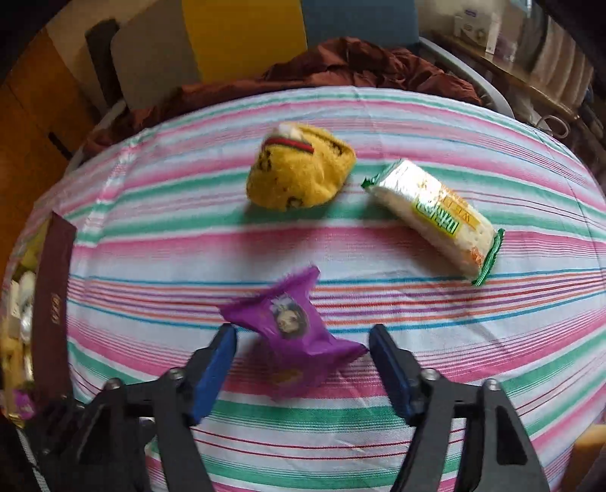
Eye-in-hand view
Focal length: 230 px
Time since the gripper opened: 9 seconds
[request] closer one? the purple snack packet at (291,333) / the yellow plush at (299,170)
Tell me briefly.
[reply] the purple snack packet
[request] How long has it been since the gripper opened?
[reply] It has been 9 seconds since the gripper opened.
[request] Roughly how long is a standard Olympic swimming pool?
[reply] An Olympic swimming pool is 50 metres long.
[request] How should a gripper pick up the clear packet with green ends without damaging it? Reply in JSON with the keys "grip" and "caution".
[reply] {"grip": "close gently across the middle of its long sides", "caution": "avoid squeezing hard, since the contents could be crushed or the wrapper torn"}
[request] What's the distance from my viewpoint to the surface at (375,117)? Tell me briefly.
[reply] Looks like 19.7 cm.
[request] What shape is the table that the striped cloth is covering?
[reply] The table looks rounded, with a curved far edge.
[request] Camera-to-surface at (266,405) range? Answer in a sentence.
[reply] It's about 11.4 cm away.
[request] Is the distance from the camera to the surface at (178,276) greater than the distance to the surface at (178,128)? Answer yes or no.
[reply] No.
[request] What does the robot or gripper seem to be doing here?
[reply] It seems to be getting ready to pick up an item from the table, with its open fingers on either side of the nearest one.
